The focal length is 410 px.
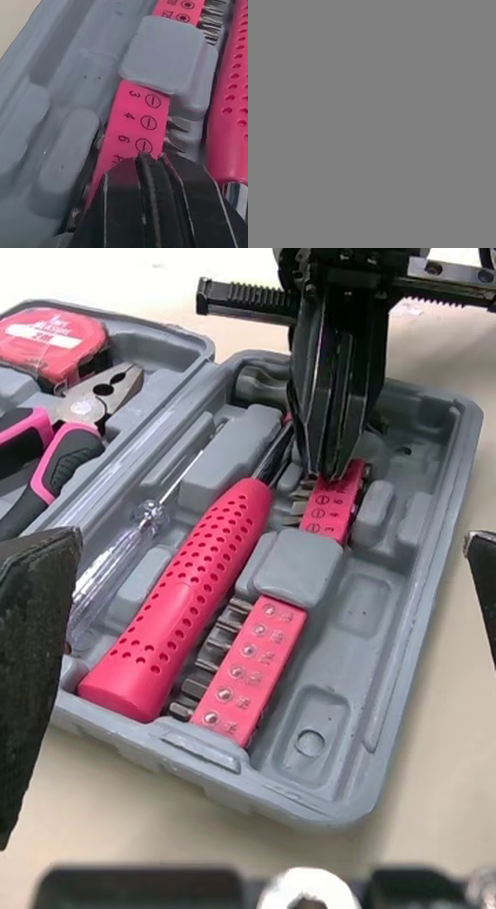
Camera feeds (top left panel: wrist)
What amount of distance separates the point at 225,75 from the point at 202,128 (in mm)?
19

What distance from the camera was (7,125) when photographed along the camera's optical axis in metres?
0.12

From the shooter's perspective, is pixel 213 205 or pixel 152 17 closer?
pixel 213 205

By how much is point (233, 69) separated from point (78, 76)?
0.164 ft

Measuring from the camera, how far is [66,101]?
12.9cm

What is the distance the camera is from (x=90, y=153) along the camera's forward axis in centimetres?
11.6

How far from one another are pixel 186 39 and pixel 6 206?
75 millimetres

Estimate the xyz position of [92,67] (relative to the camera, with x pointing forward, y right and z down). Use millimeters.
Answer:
(140, -11, -19)

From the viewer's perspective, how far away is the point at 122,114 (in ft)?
0.38

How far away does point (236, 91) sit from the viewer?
0.12 metres

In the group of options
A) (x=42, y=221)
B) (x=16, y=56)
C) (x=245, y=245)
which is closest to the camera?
(x=245, y=245)

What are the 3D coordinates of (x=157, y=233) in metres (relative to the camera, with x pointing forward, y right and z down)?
(0.064, 0.005, 0.017)

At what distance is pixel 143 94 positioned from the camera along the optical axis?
0.12m

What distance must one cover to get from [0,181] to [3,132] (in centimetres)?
1.5

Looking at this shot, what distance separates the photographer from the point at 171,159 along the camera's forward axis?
0.311ft

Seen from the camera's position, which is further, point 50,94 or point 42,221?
point 50,94

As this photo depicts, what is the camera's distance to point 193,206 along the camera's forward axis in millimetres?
69

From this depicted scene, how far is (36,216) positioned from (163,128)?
41 millimetres

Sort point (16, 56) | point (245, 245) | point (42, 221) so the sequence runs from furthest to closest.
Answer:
point (16, 56), point (42, 221), point (245, 245)

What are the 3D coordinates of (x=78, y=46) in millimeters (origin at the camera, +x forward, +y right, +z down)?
(144, -16, -27)

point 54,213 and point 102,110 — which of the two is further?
point 102,110

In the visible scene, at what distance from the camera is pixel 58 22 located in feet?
0.45
